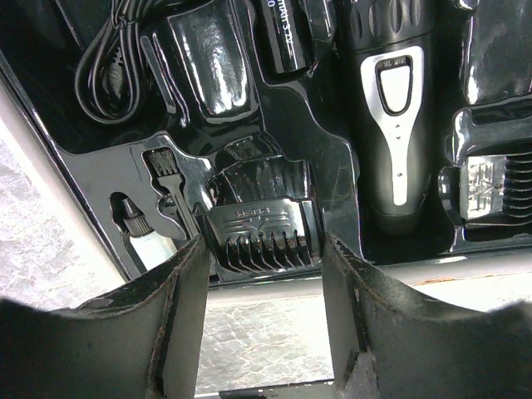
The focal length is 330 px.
Relative to the end effector, the black-and-silver clipper at pixel <385, 33> falls on the right.
